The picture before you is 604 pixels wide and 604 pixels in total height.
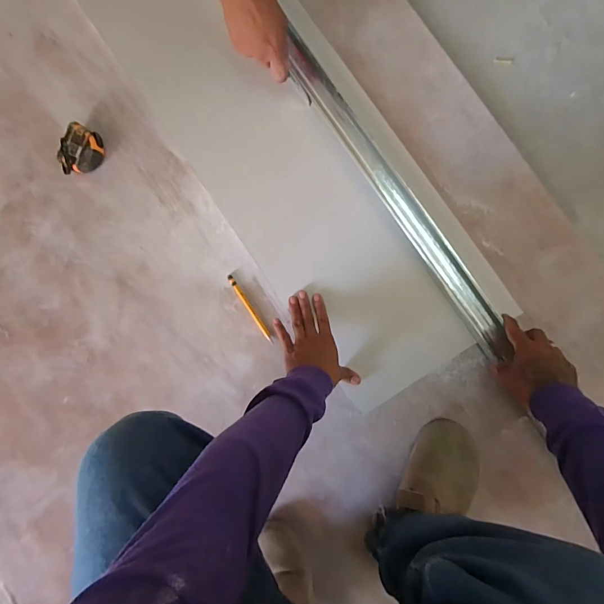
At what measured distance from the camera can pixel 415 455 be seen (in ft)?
1.969

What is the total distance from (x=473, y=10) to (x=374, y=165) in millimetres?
325

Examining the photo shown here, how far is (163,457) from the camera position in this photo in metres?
0.386

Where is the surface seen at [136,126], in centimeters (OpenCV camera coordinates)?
(-30.5, -32.4, 68.6)

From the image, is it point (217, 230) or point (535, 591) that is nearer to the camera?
point (535, 591)

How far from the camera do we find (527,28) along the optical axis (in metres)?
0.636

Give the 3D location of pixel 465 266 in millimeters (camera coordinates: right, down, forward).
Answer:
(268, -57, 609)

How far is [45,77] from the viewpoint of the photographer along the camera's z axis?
699 millimetres

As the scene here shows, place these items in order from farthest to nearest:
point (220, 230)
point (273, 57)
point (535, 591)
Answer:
point (220, 230) → point (273, 57) → point (535, 591)

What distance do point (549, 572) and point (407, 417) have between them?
0.393 metres

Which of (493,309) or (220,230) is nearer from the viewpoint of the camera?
(493,309)

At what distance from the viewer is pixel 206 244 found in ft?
2.206

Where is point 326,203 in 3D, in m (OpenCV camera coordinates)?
(0.042, -0.168, 0.639)

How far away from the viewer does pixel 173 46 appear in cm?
65.4

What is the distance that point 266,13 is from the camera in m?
0.540

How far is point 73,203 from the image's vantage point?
0.690m

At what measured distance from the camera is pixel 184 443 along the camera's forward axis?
16.30 inches

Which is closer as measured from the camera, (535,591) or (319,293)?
(535,591)

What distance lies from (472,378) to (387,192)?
13.46 inches

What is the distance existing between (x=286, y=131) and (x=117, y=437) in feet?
1.746

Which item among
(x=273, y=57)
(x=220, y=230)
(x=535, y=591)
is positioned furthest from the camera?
(x=220, y=230)

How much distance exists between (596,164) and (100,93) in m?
0.885

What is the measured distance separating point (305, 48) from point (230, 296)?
1.459ft
